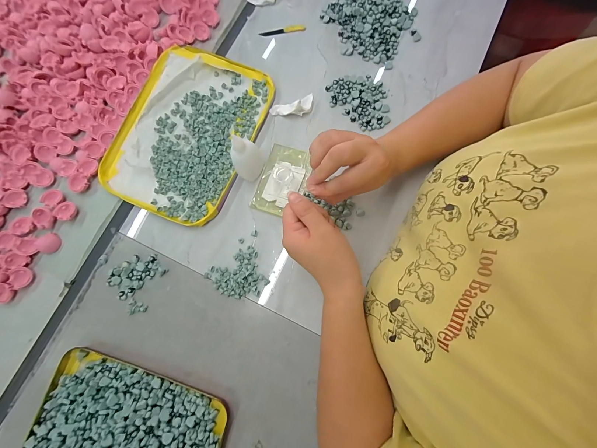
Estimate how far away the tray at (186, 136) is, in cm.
41.4
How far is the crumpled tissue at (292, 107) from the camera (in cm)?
41.0
